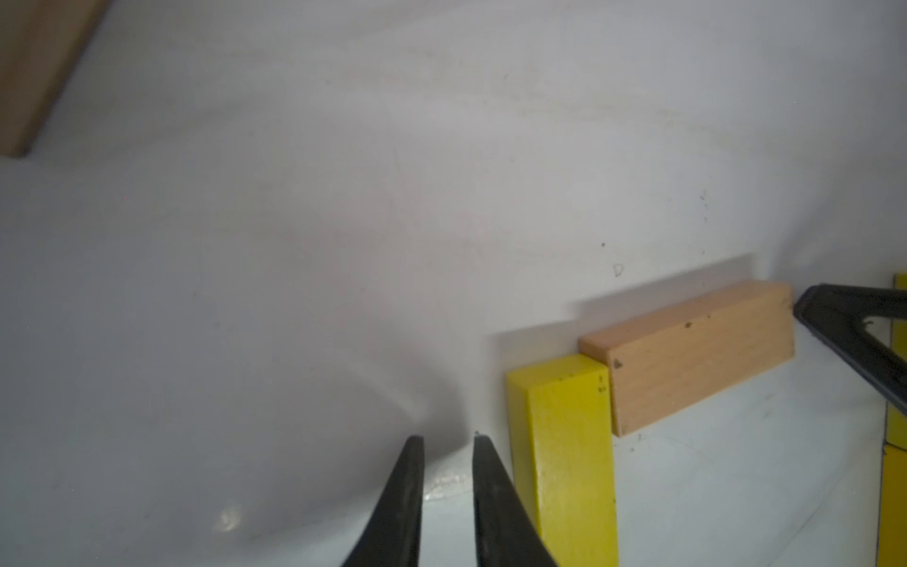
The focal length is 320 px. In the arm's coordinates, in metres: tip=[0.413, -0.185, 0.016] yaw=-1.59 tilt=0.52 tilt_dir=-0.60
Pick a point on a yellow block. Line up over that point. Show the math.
Yellow block: pixel (559, 392)
Going straight down, the gripper lands at: (444, 447)
Gap right in the image ~ 0.030 m
Gap up in the image ~ 0.020 m
Image right, in the arm's axes = (cos(yaw), sin(yaw)) = (cos(-1.59), sin(-1.59)) = (-0.019, -1.000)
Image up, in the arm's axes = (-sin(yaw), cos(yaw)) = (1.000, -0.019)
Move = gap right * image right + gap up * image up = 0.030 * (-0.019, -1.000) + 0.020 * (1.000, -0.019) = (0.019, -0.030) m
Target = tip + move = (0.413, -0.185) + (0.019, -0.030) = (0.432, -0.215) m
Distance to move = sqrt(0.019**2 + (-0.030)**2) = 0.036 m
Lined up already (within 0.02 m)? 0.036 >= 0.02, so no
